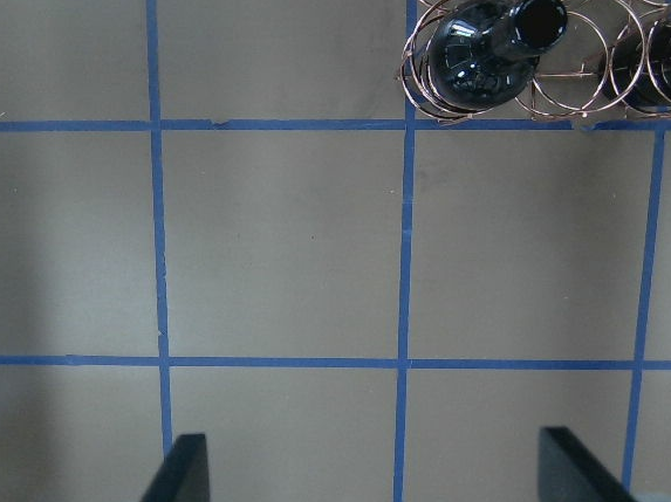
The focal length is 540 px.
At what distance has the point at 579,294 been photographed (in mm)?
541

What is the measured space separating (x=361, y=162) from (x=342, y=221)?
0.061 m

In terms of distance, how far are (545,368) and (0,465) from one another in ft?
1.924

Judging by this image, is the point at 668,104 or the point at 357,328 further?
the point at 357,328

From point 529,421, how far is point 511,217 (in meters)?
0.216

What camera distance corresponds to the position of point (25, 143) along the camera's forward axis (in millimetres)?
523

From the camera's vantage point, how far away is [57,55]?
0.508m

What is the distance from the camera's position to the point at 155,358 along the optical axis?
22.03 inches

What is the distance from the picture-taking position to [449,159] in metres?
0.520

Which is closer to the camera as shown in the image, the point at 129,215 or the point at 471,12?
the point at 471,12

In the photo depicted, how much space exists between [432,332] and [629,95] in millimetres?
279

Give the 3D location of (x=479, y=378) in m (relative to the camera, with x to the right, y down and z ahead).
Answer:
(0.147, 0.131, 0.558)

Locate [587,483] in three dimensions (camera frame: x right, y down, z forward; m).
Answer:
(0.055, 0.051, 0.119)

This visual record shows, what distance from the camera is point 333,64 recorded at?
50.6 cm

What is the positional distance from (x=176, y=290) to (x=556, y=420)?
41.3 cm

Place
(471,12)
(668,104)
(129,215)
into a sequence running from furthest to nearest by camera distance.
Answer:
(129,215), (668,104), (471,12)

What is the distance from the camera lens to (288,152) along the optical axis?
0.521 meters

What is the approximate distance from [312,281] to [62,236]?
9.96 inches

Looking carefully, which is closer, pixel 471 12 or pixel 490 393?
pixel 471 12

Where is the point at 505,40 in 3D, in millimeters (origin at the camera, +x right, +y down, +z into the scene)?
(86, -106, 270)

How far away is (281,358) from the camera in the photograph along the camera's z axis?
1.831 ft

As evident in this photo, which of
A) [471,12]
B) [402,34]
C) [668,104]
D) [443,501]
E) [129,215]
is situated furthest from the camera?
[443,501]

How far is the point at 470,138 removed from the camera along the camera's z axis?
0.516 metres
